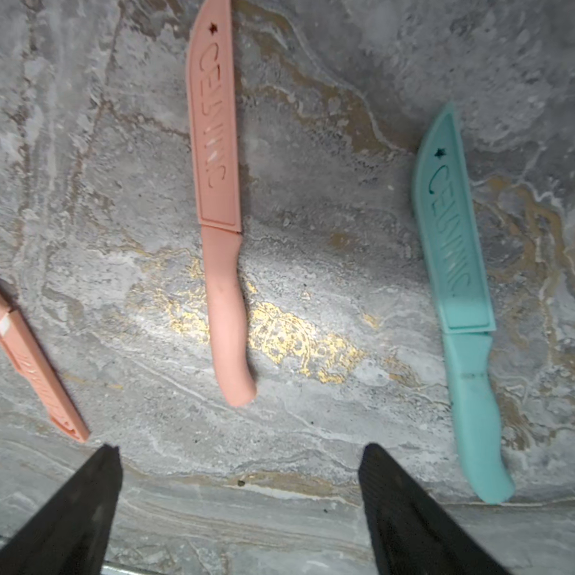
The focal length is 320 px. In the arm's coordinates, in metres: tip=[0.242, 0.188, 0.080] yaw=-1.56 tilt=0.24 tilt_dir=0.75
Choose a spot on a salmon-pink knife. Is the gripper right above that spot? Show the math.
Salmon-pink knife: pixel (209, 64)
Spot straight below the gripper: (267, 345)
Error right in the image ≈ -0.025 m
Error up in the image ≈ 0.116 m
Image right, in the arm's axes = (cos(yaw), sin(yaw)) = (cos(-1.56), sin(-1.56)) = (0.011, -1.000)
Image up, in the arm's axes = (-sin(yaw), cos(yaw)) = (1.000, 0.011)
Move = error right × image right + error up × image up = -0.025 × (0.011, -1.000) + 0.116 × (1.000, 0.011) = (0.116, 0.026) m
New position = tip + move = (0.242, 0.188) + (0.116, 0.026) = (0.358, 0.214) m
Distance to move = √(0.116² + 0.026²) = 0.119 m
Lined up (within 0.02 m)? 0.119 ≥ 0.02, so no
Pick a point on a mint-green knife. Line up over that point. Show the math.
Mint-green knife: pixel (442, 204)
Spot straight below the gripper: (267, 345)
Error right in the image ≈ 0.069 m
Error up in the image ≈ 0.067 m
Image right, in the arm's axes = (cos(yaw), sin(yaw)) = (cos(-1.56), sin(-1.56)) = (0.011, -1.000)
Image up, in the arm's axes = (-sin(yaw), cos(yaw)) = (1.000, 0.011)
Move = error right × image right + error up × image up = 0.069 × (0.011, -1.000) + 0.067 × (1.000, 0.011) = (0.068, -0.068) m
New position = tip + move = (0.242, 0.188) + (0.068, -0.068) = (0.310, 0.120) m
Distance to move = √(0.068² + (-0.068)²) = 0.096 m
Lined up to begin with (within 0.02 m)? 0.096 ≥ 0.02, so no
